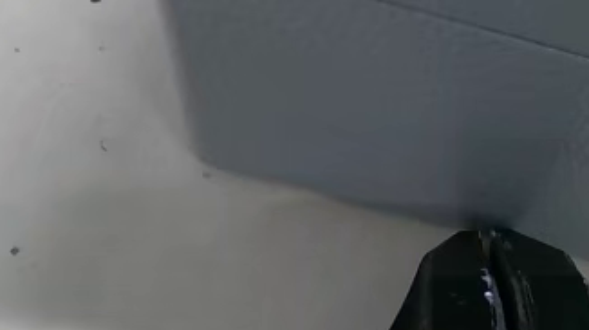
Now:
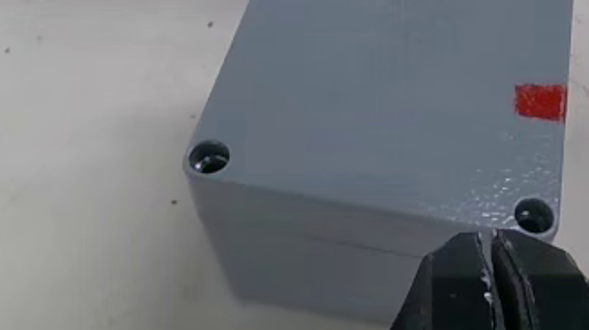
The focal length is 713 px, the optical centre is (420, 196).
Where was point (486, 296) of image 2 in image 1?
on the gripper
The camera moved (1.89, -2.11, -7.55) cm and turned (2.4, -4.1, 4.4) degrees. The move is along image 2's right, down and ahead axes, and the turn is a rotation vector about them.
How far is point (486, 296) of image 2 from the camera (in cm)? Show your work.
Same point in image 1: it moves with the camera, so can't triangulate
Depth by eye ≈ 7.5 cm
